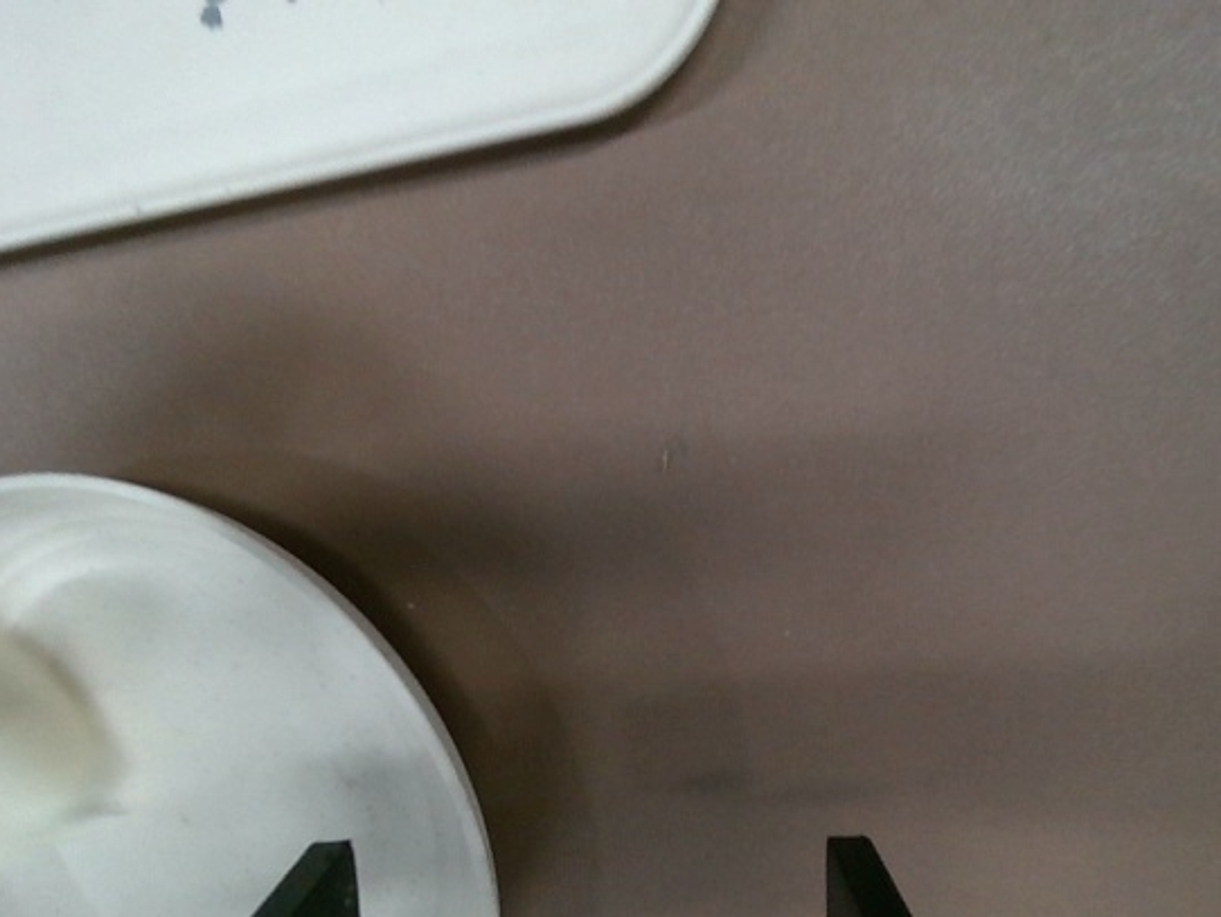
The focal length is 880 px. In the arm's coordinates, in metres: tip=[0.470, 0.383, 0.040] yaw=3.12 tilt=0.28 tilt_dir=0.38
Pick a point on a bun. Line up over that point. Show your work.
Bun: pixel (3, 731)
Going straight down, the gripper lands at: (647, 761)
Error right in the image ≈ -0.178 m
Error up in the image ≈ -0.006 m, ignoring height (the point only appears above the landing spot because of the viewpoint)
Image right, in the arm's axes = (cos(yaw), sin(yaw)) = (cos(3.12), sin(3.12)) = (-1.000, 0.022)
Image up, in the arm's axes = (-sin(yaw), cos(yaw)) = (-0.022, -1.000)
Move = error right × image right + error up × image up = -0.178 × (-1.000, 0.022) + (-0.006) × (-0.022, -1.000) = (0.178, 0.002) m
Target = tip + move = (0.470, 0.383) + (0.178, 0.002) = (0.648, 0.385) m
Distance to move = √(0.178² + 0.002²) = 0.178 m
Lined up before the move (within 0.02 m)? 0.178 ≥ 0.02, so no
